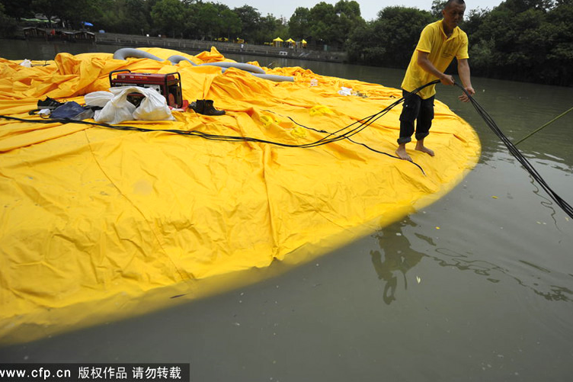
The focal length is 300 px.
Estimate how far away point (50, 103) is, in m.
3.367
